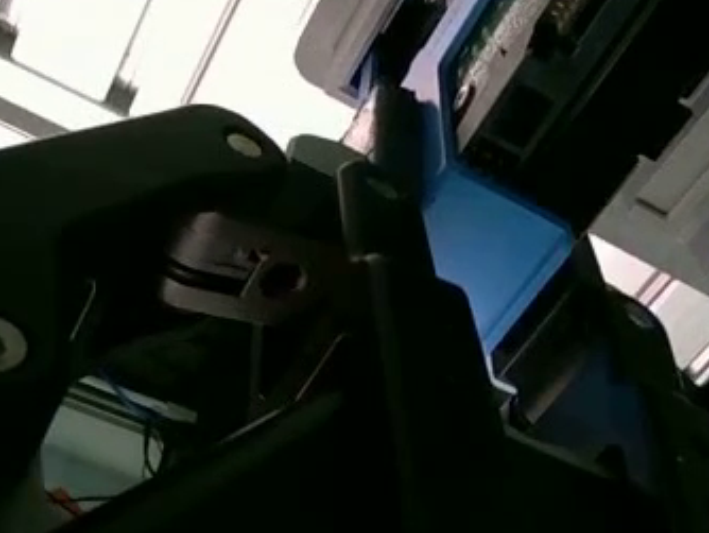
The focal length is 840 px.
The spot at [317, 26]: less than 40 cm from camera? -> yep
